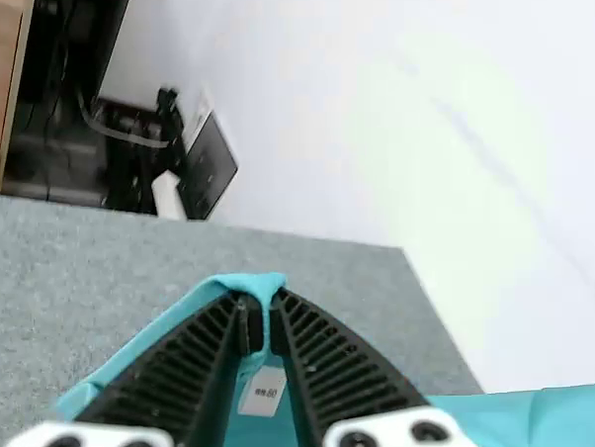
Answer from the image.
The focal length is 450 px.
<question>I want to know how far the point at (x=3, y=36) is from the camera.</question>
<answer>87.4 centimetres</answer>
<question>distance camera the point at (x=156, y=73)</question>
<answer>160.8 centimetres</answer>
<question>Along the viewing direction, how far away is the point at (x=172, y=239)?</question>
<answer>62.6 centimetres</answer>
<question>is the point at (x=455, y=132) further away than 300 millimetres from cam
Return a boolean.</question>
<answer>True</answer>
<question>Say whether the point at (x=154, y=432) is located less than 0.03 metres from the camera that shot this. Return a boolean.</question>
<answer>False</answer>
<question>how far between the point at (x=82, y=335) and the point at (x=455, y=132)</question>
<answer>52.9 centimetres</answer>
